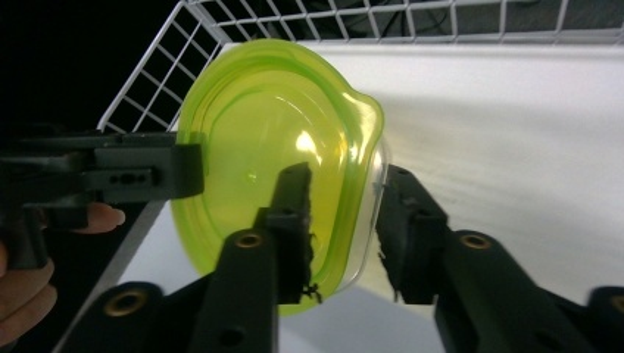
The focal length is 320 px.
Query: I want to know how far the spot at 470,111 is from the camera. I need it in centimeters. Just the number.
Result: 36.7
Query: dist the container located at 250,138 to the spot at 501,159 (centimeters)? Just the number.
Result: 28.0
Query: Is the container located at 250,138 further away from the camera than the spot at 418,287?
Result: yes
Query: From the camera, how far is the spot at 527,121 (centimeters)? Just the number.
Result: 33.4
